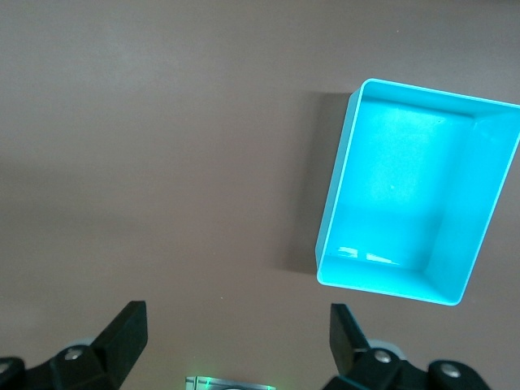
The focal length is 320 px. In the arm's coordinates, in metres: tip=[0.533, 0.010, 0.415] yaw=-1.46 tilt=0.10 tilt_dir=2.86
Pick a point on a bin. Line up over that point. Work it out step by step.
Bin: pixel (335, 203)
Going straight down, the gripper lands at: (262, 181)
Gap right in the picture ≈ 0.114 m
Gap up in the picture ≈ -0.018 m
Picture right, in the arm's axes = (cos(yaw), sin(yaw)) = (cos(-1.46), sin(-1.46)) = (0.111, -0.994)
Picture up, in the arm's axes = (-sin(yaw), cos(yaw)) = (0.994, 0.111)
Move = gap right × picture right + gap up × picture up = 0.114 × (0.111, -0.994) + (-0.018) × (0.994, 0.111) = (-0.005, -0.115) m
New position = tip + move = (0.533, 0.010) + (-0.005, -0.115) = (0.528, -0.105) m
Length of the move = √((-0.005)² + (-0.115)²) = 0.115 m
Lined up before moving (within 0.02 m)? 0.115 ≥ 0.02, so no
